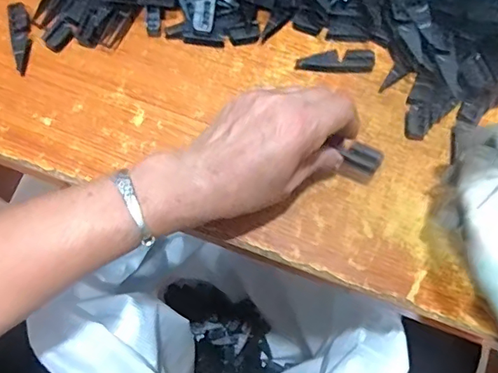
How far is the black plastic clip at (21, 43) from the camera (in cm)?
43.8
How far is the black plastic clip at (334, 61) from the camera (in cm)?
42.7
